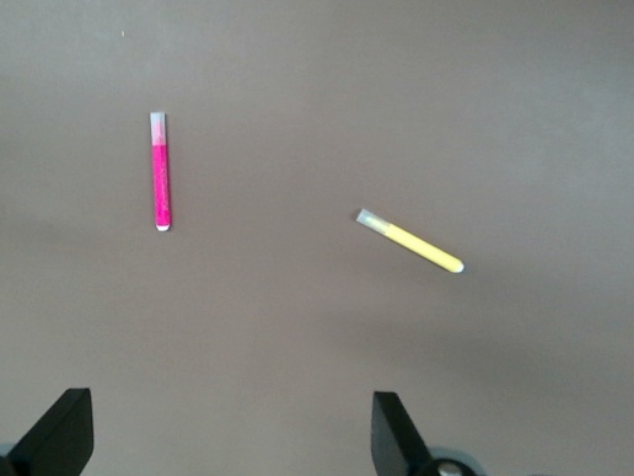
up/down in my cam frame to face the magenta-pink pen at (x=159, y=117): up
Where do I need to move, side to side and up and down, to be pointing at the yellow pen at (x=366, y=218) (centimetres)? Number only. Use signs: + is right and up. 12.3, 2.9
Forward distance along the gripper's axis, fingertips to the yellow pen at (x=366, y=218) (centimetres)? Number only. 37.5
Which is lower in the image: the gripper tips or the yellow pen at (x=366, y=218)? the gripper tips
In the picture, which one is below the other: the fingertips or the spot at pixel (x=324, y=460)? the spot at pixel (x=324, y=460)
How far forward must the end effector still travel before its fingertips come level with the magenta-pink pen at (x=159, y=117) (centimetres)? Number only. 37.8
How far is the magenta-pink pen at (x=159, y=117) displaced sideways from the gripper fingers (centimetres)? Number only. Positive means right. -10.7
